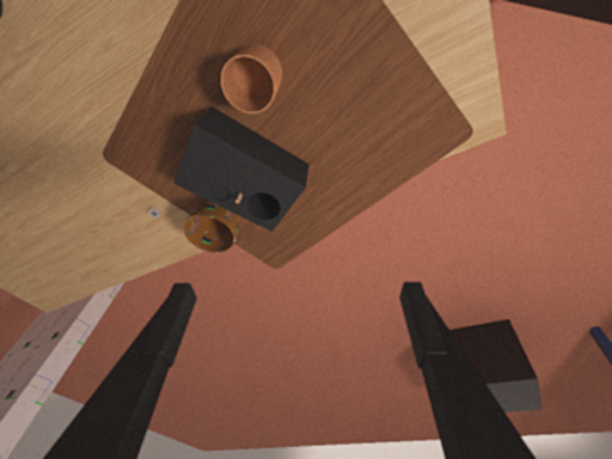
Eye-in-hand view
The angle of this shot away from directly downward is 42 deg.
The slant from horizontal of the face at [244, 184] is 0 deg.
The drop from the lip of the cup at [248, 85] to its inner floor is 5.0 centimeters.
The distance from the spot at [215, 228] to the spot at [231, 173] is 18.0 centimeters.
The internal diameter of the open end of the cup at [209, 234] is 8.5 centimeters.
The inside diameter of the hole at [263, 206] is 5.3 centimeters.
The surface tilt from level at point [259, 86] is 0 deg.
